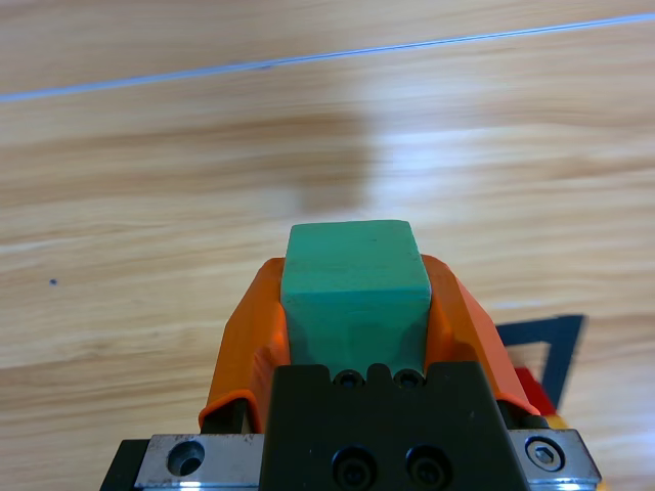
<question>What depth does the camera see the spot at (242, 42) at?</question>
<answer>approx. 0.157 m</answer>
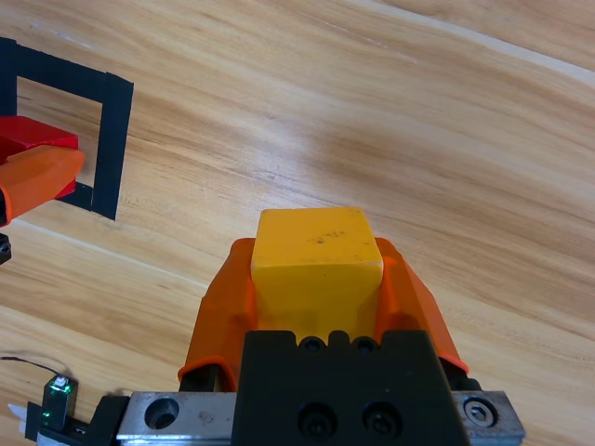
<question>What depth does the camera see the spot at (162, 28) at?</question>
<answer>approx. 0.224 m</answer>
